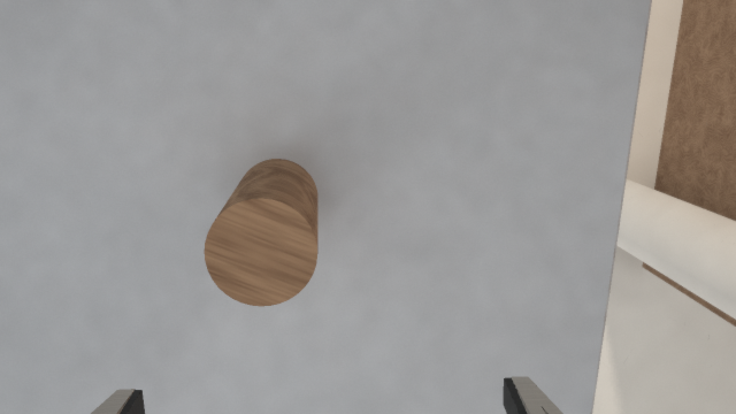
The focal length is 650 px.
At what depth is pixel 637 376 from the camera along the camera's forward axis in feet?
3.341

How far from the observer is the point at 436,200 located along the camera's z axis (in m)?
0.312

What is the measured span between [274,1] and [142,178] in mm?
100

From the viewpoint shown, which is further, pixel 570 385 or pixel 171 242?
pixel 570 385

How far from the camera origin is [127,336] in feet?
1.036

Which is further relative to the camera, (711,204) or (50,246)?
(711,204)

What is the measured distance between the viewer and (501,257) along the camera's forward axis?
32.1 cm

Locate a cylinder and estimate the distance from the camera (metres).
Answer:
(266,235), 0.218 metres

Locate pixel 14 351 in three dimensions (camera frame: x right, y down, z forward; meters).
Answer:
(-0.169, 0.069, 0.313)

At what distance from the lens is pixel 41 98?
289mm

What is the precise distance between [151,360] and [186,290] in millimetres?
41

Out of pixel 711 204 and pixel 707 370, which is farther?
pixel 707 370

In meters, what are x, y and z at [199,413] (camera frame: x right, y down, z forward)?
(-0.084, 0.103, 0.327)

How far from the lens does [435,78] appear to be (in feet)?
0.983

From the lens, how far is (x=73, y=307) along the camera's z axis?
0.311m

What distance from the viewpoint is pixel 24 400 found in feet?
1.047

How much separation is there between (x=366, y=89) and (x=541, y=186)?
9.6 cm

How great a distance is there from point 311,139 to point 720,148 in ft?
2.226
